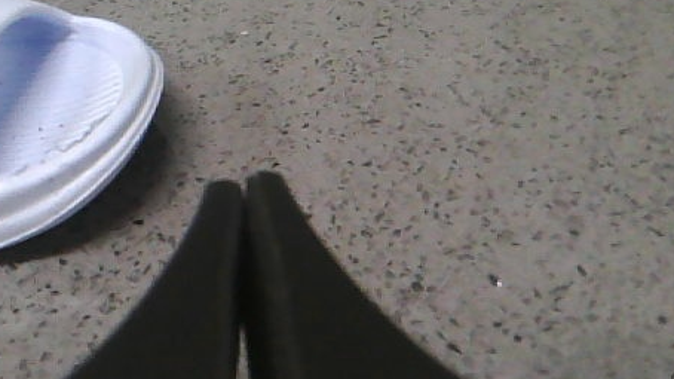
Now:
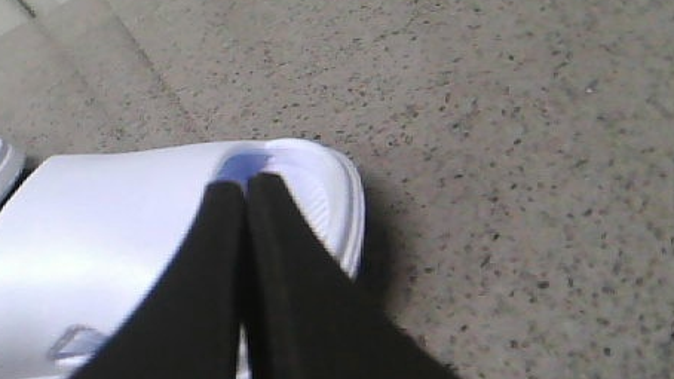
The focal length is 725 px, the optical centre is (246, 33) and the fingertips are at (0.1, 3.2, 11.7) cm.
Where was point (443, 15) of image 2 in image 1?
out of view
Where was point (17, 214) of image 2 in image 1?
out of view
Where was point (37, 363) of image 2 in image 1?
out of view
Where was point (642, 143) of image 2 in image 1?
[432, 118]
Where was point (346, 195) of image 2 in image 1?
[144, 83]
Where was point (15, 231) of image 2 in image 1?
out of view
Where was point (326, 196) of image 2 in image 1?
[121, 81]
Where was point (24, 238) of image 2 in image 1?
out of view
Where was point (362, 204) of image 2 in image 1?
[157, 99]
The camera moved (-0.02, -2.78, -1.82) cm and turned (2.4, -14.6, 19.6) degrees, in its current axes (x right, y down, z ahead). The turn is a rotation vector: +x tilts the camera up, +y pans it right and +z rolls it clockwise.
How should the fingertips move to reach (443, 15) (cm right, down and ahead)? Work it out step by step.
In image 1: out of view, so can't triangulate
Depth by eye ≈ 33.1 cm
Right of the camera = (x − centre x) × depth ÷ focal length = (443 − 246) × 33.1 ÷ 725 = 9.0 cm
Down from the camera = (y − centre y) × depth ÷ focal length = (15 − 33) × 33.1 ÷ 725 = -0.8 cm
From the fingertips = (right, down, depth) − fingertips = (9.0, -0.8, 33.1) − (0.1, 3.2, 11.7) = (8.9, -4.0, 21.4) cm
Between the fingers? no
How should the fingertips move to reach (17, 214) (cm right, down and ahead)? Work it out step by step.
In image 1: out of view, so can't triangulate
Depth by eye ≈ 25.5 cm
Right of the camera = (x − centre x) × depth ÷ focal length = (17 − 246) × 25.5 ÷ 725 = -8.1 cm
Down from the camera = (y − centre y) × depth ÷ focal length = (214 − 33) × 25.5 ÷ 725 = 6.4 cm
From the fingertips = (right, down, depth) − fingertips = (-8.1, 6.4, 25.5) − (0.1, 3.2, 11.7) = (-8.2, 3.2, 13.8) cm
Between the fingers? no
